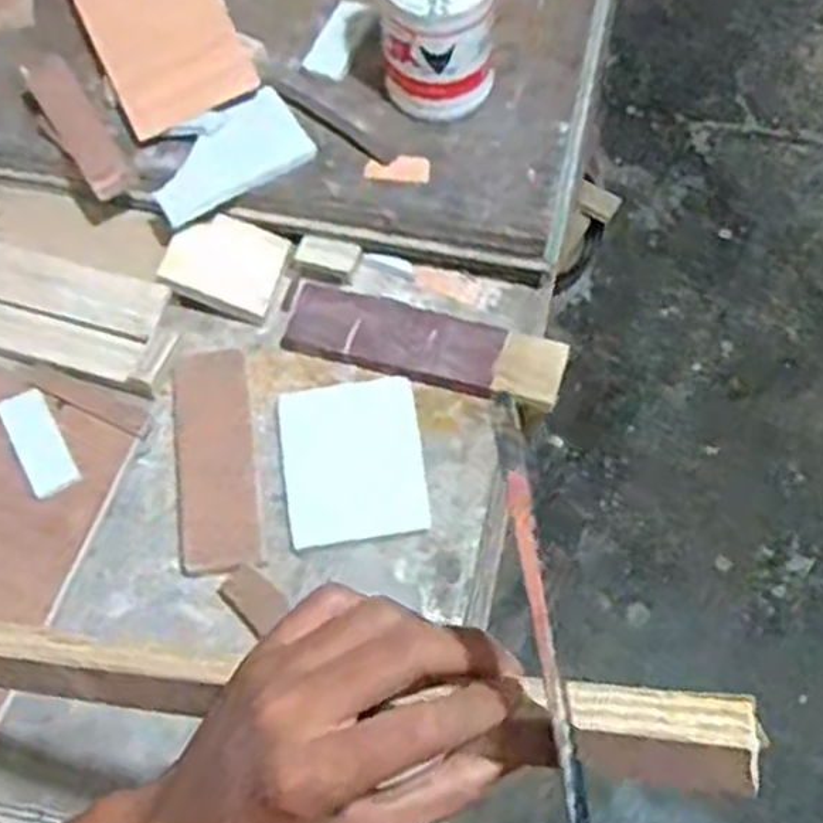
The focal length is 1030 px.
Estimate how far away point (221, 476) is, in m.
0.707
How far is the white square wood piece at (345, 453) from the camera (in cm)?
70.4
